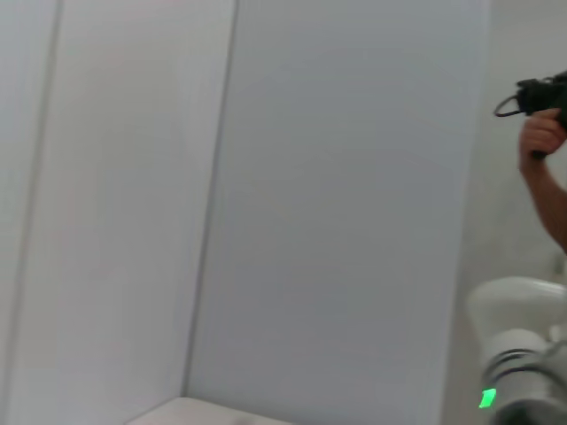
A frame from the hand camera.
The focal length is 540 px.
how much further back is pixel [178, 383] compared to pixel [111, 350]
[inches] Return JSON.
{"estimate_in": 7.7}
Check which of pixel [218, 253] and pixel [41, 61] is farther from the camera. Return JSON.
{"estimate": "pixel [218, 253]"}
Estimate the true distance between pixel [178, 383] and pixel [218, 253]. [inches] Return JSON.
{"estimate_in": 8.3}
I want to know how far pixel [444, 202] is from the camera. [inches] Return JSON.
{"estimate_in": 32.0}
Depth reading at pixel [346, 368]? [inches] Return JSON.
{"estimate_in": 32.0}
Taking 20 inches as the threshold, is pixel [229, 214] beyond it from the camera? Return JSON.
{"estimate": true}
